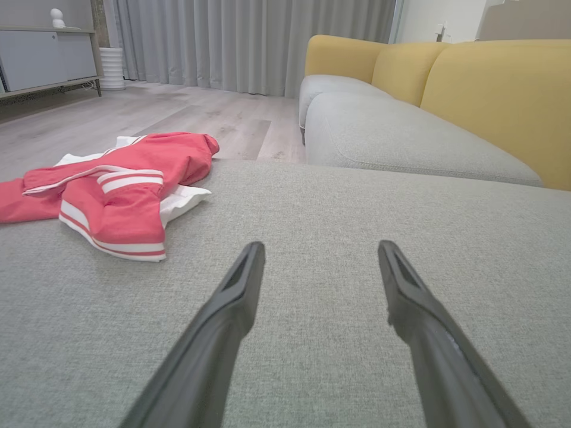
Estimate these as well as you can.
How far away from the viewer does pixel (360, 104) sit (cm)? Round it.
Close to 118cm.
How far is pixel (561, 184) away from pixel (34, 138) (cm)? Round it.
They're about 226cm apart.
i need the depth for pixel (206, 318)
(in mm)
The depth is 72mm.
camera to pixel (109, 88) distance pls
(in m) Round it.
It's roughly 2.95m from the lens.
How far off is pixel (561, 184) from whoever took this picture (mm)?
It's roughly 656mm from the lens.
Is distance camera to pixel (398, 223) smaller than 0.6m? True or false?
True
